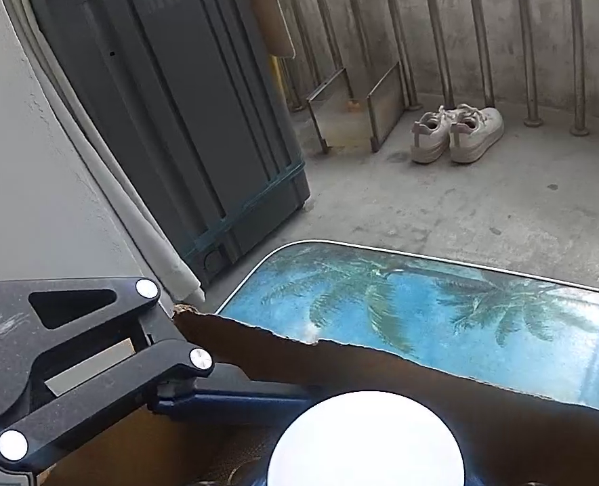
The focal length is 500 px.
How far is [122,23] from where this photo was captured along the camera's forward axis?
871mm

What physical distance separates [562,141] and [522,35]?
33.5 cm

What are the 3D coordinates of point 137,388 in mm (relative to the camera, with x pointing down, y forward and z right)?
(41, 144, -50)

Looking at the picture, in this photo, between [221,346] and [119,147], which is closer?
[221,346]

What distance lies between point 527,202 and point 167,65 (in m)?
0.851

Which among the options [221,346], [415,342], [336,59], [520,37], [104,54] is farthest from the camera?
[336,59]

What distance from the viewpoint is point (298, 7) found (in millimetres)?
1709

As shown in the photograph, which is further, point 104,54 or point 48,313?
point 104,54

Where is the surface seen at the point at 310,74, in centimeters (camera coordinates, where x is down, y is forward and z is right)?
(-62.0, 180.5, 2.5)

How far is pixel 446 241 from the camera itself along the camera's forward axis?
110.4 cm

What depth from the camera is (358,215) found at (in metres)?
1.280

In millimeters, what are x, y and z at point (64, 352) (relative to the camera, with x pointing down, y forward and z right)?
(30, 143, -73)

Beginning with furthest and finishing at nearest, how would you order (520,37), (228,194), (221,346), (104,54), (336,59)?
(336,59) → (520,37) → (228,194) → (104,54) → (221,346)

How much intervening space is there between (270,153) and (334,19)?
0.794 metres

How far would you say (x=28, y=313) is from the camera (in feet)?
0.463

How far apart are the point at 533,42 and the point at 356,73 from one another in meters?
0.640

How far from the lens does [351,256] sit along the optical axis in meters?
0.373

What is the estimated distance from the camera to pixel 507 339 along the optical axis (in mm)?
267

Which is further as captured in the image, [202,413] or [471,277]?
[471,277]

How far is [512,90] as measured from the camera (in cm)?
143.8

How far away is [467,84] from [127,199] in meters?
1.123

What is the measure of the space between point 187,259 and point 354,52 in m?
1.045

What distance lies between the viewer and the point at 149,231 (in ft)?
3.220
